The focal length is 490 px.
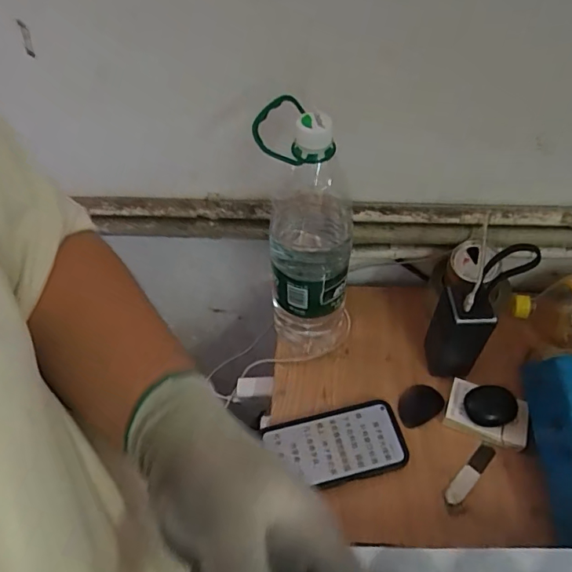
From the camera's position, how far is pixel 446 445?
1.898 ft

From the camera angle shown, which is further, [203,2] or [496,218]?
[496,218]

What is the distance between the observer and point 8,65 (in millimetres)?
500

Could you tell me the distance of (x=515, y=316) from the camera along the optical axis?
662mm

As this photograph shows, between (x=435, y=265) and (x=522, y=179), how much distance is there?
0.513 ft

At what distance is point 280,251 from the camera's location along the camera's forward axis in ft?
1.84

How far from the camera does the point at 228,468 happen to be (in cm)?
22.9

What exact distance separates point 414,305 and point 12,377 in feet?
1.92

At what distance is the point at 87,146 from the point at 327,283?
0.31 m

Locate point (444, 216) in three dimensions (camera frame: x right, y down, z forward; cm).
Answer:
(19.7, -8.7, 60.7)

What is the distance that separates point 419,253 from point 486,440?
9.68 inches

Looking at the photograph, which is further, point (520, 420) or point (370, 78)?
point (520, 420)

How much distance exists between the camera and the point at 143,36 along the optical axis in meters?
0.44

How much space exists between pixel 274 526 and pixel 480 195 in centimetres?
57.7

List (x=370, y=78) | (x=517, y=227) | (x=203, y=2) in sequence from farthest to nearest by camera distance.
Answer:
(x=517, y=227) > (x=370, y=78) > (x=203, y=2)

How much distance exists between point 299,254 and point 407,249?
0.568ft

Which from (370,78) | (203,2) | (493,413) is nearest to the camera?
(203,2)

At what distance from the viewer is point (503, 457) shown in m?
0.57

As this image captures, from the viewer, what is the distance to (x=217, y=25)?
441 mm

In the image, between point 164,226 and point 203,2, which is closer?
point 203,2

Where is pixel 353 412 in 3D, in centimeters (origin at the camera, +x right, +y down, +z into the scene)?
(8.2, 15.2, 59.3)

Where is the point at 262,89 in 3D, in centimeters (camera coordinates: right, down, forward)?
(-2.4, -20.2, 50.5)

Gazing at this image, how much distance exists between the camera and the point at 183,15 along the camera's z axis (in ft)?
1.39
